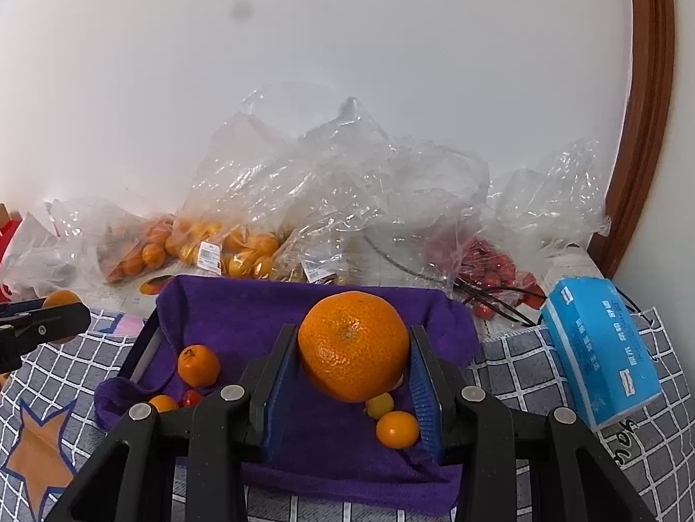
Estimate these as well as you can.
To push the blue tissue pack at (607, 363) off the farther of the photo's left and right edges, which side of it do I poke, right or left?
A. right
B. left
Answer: A
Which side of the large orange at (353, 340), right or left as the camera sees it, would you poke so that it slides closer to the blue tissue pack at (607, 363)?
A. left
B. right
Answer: A
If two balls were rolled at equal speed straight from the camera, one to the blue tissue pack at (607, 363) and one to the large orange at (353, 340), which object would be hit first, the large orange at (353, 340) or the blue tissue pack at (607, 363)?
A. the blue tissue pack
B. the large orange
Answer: B
